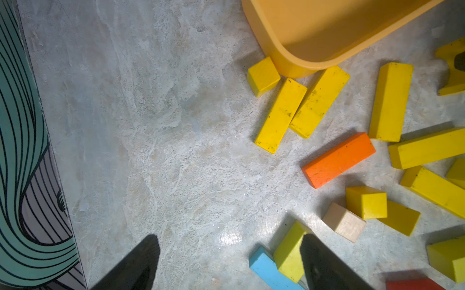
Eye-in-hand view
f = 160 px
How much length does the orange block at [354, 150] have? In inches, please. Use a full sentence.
At full length, the orange block at [354, 150] measures close to 4 in.

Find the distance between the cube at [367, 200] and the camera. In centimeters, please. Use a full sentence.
The range from the camera to the cube at [367, 200] is 19 cm.

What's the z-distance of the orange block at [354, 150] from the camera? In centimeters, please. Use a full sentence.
The distance between the lens and the orange block at [354, 150] is 21 cm.

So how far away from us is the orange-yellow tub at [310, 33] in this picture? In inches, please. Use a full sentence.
In this image, the depth of the orange-yellow tub at [310, 33] is roughly 9 in.

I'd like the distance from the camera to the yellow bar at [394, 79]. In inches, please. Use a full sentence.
The yellow bar at [394, 79] has a depth from the camera of 8 in.

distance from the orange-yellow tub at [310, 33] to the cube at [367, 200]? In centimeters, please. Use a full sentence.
In the real scene, the orange-yellow tub at [310, 33] and the cube at [367, 200] are separated by 21 cm, point to point.

